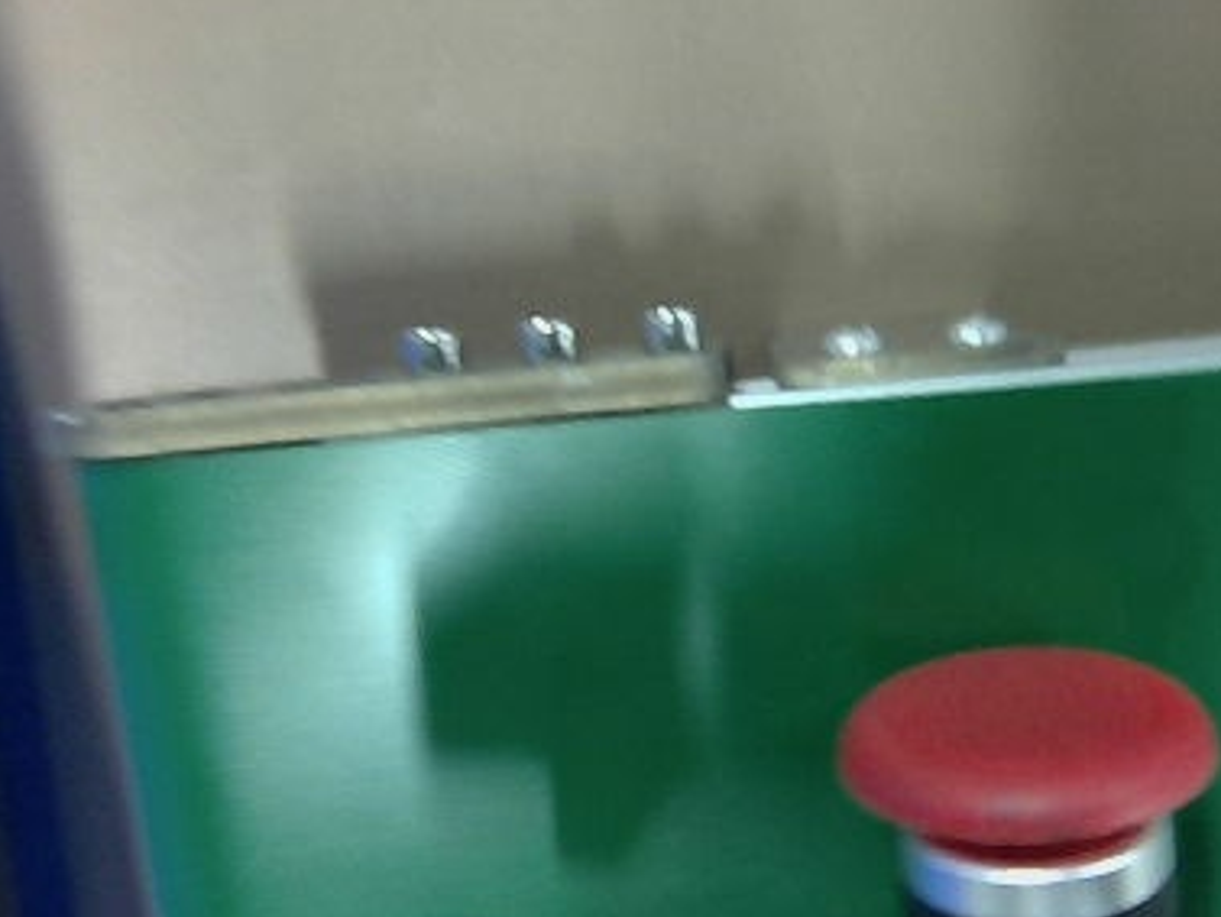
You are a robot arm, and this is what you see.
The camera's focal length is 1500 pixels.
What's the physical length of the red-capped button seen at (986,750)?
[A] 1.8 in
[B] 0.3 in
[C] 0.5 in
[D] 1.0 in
A
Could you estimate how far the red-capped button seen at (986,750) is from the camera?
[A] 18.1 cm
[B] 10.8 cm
A
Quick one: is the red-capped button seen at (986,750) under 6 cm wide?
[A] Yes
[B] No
A
